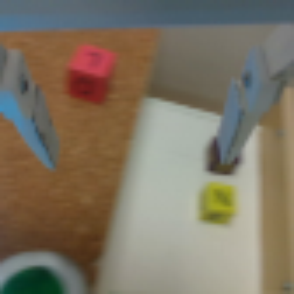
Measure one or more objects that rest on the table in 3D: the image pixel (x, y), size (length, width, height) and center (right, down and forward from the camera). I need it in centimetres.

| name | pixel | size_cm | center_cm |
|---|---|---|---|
| red cube | [89, 68] | [3.7, 3.5, 3.8] | [-5.2, -6.8, 35.1] |

